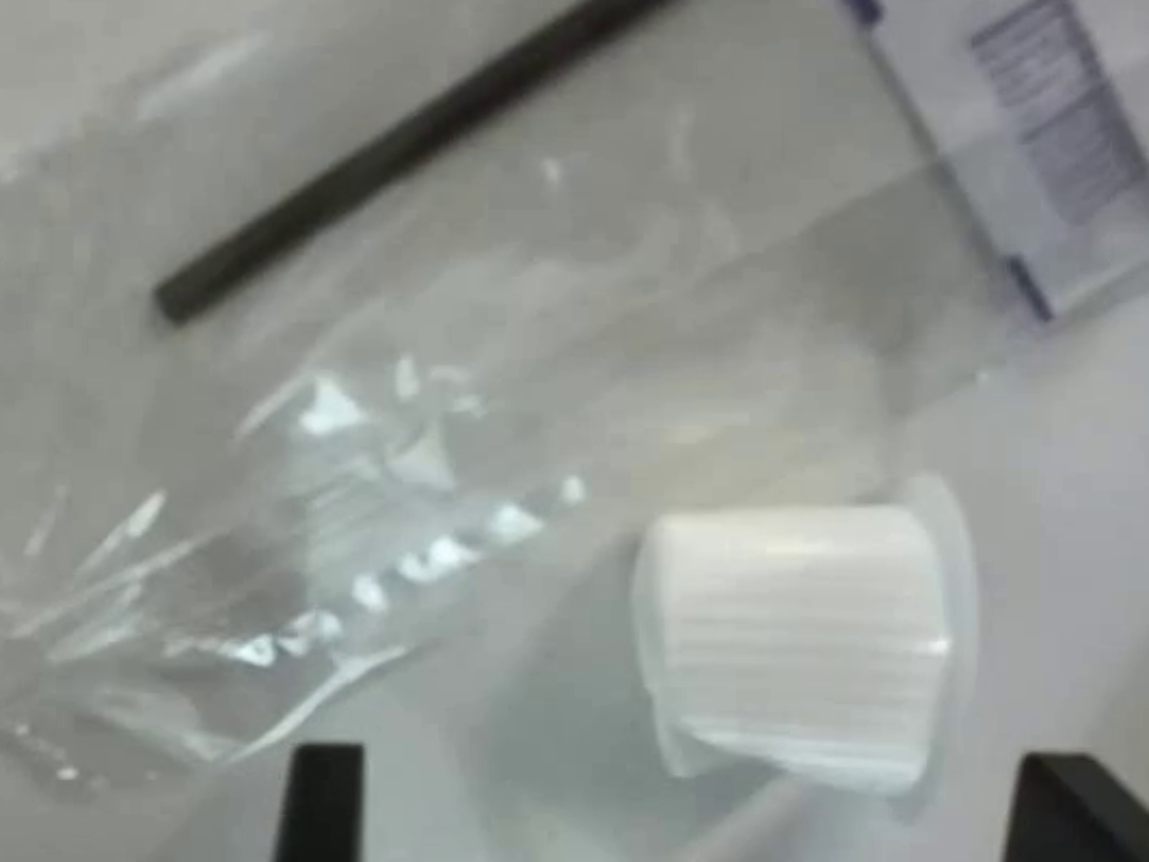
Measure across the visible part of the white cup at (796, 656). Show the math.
Real size ≈ 2.6 cm
Edge pixels: (792, 509), (801, 776)
Size in the image = √((801 − 792)² + (776 − 509)²) = 267 px
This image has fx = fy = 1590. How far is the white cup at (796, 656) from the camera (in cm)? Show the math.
Distance = focal length × real size / size in the image = 1590 × 2.6 / 267 = 15.5 cm
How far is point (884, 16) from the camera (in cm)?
13.4
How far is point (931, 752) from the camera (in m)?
0.152
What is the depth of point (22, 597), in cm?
15.8
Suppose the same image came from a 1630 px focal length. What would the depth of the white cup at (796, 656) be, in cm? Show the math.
Distance = focal length × real size / size in the image = 1630 × 2.6 / 267 = 15.9 cm
